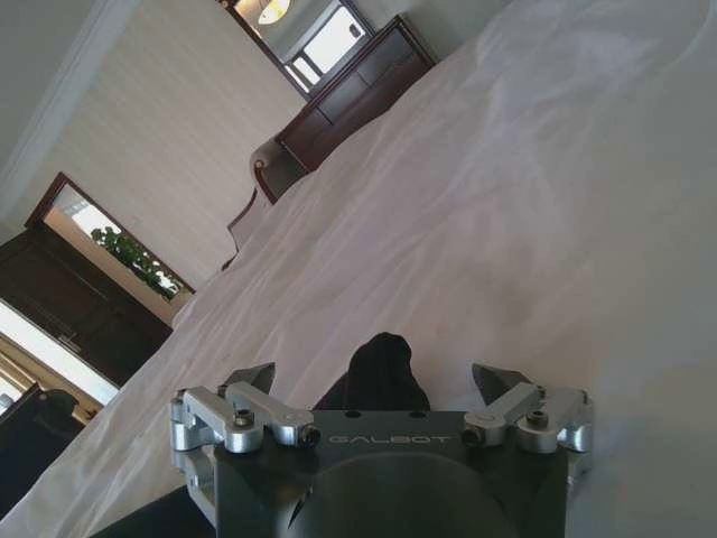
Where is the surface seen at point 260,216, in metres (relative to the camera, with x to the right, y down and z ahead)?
(-0.792, -0.475, 3.734)

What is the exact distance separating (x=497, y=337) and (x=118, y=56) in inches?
163.08

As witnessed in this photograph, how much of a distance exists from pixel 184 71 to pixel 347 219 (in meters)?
3.474

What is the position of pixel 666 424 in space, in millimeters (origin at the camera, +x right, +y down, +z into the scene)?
(94, 46, 131)

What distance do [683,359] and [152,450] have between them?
18.52 inches

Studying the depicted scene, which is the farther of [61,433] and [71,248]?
[71,248]

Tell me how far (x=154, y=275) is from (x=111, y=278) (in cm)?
71.0

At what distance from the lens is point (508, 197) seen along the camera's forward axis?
313mm

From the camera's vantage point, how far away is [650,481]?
0.125 meters

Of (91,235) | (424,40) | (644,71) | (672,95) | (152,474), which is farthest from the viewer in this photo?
(91,235)

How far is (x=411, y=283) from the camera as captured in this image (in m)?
0.333

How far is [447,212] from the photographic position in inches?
15.14

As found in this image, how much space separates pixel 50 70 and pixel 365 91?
8.212 feet

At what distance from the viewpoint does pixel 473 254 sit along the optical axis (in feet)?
0.958

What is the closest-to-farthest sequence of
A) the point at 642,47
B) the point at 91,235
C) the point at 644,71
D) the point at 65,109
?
1. the point at 644,71
2. the point at 642,47
3. the point at 65,109
4. the point at 91,235

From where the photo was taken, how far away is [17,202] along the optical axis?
4.311 metres

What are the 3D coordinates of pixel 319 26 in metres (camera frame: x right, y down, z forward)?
(-0.238, -1.736, 3.070)

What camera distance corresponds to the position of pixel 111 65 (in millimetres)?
3485

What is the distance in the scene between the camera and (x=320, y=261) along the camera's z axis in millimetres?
531

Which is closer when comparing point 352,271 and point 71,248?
point 352,271

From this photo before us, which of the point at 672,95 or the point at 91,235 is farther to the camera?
the point at 91,235

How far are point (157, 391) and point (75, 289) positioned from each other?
449.9 cm

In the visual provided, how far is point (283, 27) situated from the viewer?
3112mm
